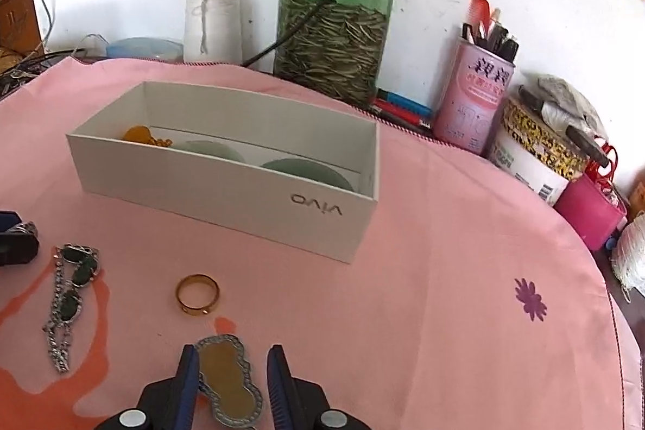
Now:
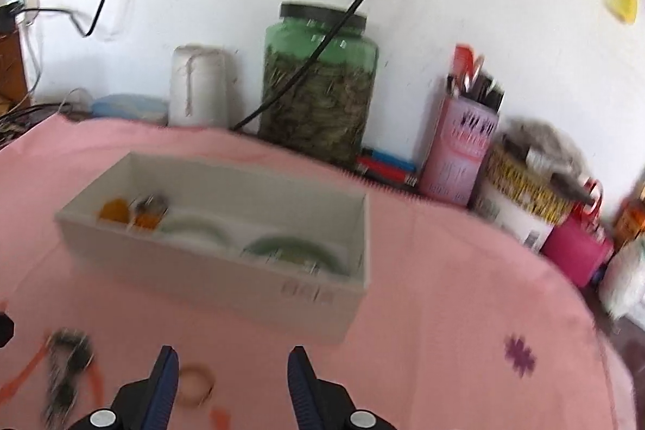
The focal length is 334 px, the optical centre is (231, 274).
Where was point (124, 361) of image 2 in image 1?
[130, 271]
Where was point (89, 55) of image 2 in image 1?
[103, 1]
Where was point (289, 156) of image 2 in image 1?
[302, 89]
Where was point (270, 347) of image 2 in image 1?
[278, 261]
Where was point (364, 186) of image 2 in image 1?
[377, 121]
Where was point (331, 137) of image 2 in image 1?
[346, 73]
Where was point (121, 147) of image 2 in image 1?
[135, 81]
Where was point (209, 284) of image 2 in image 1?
[218, 195]
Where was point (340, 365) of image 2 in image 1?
[348, 283]
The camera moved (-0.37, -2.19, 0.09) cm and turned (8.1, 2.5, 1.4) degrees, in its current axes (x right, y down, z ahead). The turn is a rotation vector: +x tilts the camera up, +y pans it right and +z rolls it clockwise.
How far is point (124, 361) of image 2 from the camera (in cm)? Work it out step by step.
In image 1: (130, 271)
Lens distortion: too large to triangulate
Depth ≈ 16.7 cm
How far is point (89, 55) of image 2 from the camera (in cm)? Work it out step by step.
In image 1: (103, 1)
Lens distortion: too large to triangulate
Depth ≈ 42.6 cm
